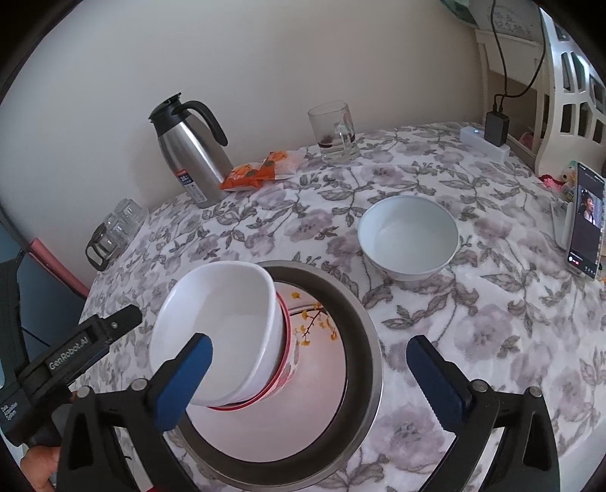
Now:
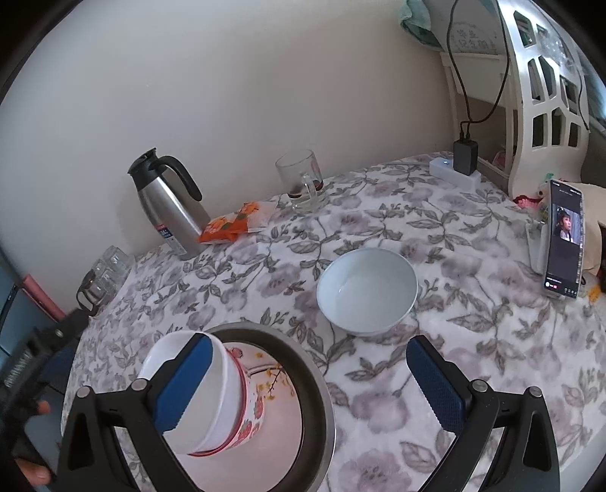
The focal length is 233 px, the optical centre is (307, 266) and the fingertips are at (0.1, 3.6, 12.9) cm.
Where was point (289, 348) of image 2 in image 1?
[332, 287]
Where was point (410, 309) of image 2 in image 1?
[450, 259]
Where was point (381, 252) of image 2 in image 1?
[421, 201]
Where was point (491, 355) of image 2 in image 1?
[521, 315]
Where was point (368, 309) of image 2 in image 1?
[409, 253]
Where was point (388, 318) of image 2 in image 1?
[428, 264]
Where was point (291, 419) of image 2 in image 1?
[332, 366]
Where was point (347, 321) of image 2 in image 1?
[386, 265]
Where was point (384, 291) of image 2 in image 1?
[423, 239]
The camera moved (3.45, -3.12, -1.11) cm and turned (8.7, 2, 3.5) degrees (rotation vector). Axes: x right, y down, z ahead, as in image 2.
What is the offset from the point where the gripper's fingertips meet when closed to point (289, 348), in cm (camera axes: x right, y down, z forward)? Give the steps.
Match in image 1: (332, 287)
Lens distortion: small
With the camera's turn undone = (332, 287) rotated by (-8.7, -2, -3.5) degrees = (327, 322)
Disparity in x = 327 - 289 = 38 px
Pixels from centre = 327 - 307 = 20 px
Depth = (focal length * move right - pixels from centre * move ahead) / disparity = (233 * 3.45 - 20 * (-1.11)) / 38 = (803.85 - (-22.2)) / 38 = 826.05 / 38 = 21.7 cm
Right of the camera: about -1.8 cm
Down from the camera: about 7.9 cm
From the fingertips = (right, down, depth) - fingertips = (-1.8, 7.9, 21.7) - (0.1, 3.6, 12.9) = (-1.9, 4.3, 8.8) cm
Is that point where the fingertips would close? no
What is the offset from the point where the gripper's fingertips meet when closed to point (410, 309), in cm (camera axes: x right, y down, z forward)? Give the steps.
Match in image 1: (450, 259)
Lens distortion: too large to triangulate
Estimated depth: about 21.3 cm
Right of the camera: about 10.2 cm
Down from the camera: about 4.2 cm
From the fingertips = (right, down, depth) - fingertips = (10.2, 4.2, 21.3) - (0.1, 3.6, 12.9) = (10.1, 0.6, 8.4) cm
Is that point where the fingertips would close? no
